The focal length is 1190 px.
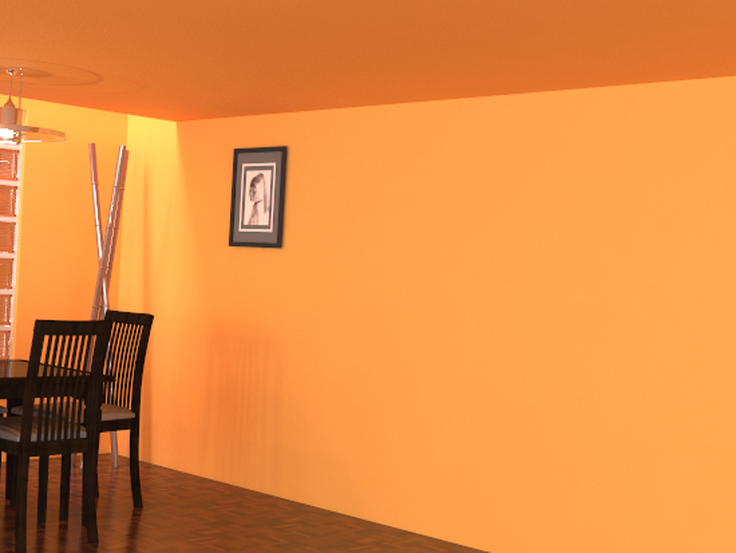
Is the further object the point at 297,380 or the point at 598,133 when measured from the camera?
the point at 297,380

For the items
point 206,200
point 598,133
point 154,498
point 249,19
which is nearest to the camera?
point 249,19

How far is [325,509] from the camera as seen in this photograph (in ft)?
16.6

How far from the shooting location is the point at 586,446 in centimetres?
417

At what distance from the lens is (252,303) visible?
544cm

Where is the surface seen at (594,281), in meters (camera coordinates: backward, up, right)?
(-4.17, -0.02, 0.79)

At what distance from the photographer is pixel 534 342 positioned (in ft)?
14.2

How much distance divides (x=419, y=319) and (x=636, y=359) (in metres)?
0.99

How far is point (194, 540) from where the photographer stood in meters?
4.36

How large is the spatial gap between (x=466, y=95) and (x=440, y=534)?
1.70 metres

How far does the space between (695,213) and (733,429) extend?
71cm

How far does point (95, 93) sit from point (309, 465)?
1835mm

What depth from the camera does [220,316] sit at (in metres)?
5.60

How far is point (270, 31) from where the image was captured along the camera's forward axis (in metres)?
3.49

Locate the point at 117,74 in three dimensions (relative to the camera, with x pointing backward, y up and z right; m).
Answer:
(-4.46, 0.76, -0.95)

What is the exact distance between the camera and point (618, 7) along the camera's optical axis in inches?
117

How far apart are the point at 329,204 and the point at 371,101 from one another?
1.73ft

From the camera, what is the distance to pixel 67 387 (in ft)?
14.4

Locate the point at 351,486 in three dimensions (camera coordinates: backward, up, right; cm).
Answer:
(-496, -88, -7)

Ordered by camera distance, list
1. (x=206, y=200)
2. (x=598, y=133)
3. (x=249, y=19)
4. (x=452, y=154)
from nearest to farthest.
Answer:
(x=249, y=19)
(x=598, y=133)
(x=452, y=154)
(x=206, y=200)

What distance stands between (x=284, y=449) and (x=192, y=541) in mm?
984

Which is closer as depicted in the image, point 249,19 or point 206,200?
point 249,19

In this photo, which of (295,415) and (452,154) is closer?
(452,154)
